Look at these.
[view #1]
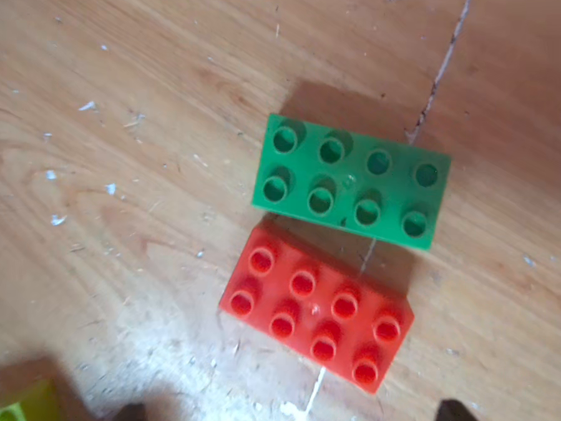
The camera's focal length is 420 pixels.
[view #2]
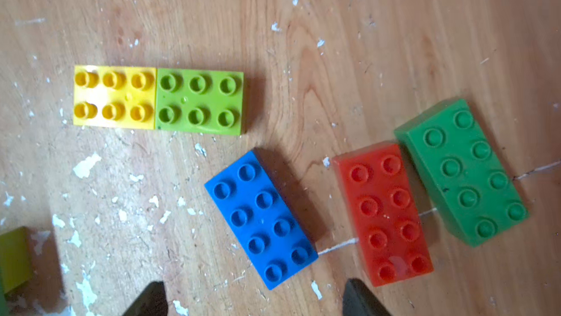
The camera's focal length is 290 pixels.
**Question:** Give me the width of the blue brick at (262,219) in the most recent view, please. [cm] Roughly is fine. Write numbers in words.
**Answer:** Three centimetres.

